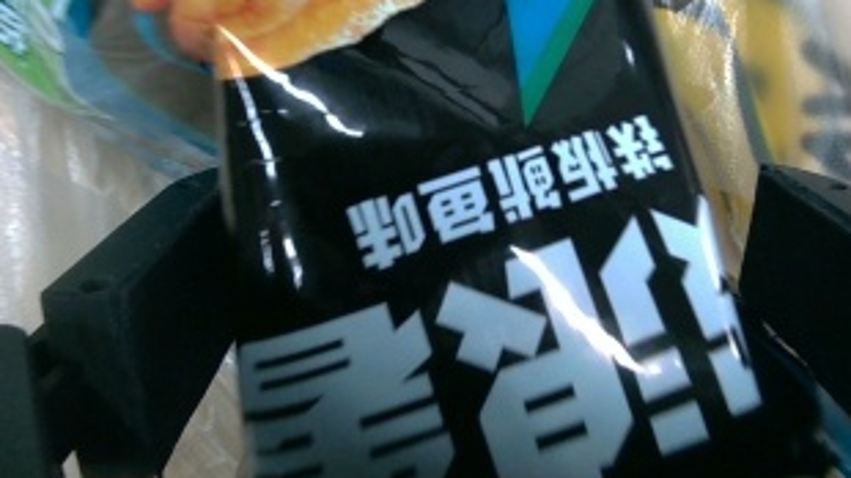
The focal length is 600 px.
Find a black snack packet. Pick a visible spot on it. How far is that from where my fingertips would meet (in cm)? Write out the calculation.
Where the fingertips would meet: pixel (496, 188), depth ≈ 11.2 cm
Black snack packet: pixel (495, 336), depth ≈ 5.6 cm
Ahead = object depth - fingertip depth = 5.6 - 11.2 = -5.6 cm
Right of the fingertips ≈ -0.4 cm
Down from the fingertips ≈ 1.1 cm
Total distance = √(ahead² + right² + down²) = √((-5.6)² + (-0.4)² + 1.1²) = 5.7 cm
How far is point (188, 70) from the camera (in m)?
0.068
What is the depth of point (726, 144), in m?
0.166
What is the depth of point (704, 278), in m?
0.061
